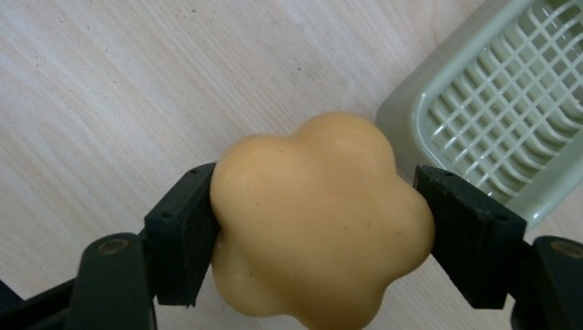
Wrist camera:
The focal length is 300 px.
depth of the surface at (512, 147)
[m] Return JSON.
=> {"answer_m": 0.153}
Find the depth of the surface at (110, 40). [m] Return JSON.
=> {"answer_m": 0.139}
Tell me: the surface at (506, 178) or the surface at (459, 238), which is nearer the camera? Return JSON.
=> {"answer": "surface at (459, 238)"}
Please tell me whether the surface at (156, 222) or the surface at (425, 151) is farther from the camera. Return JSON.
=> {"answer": "surface at (425, 151)"}
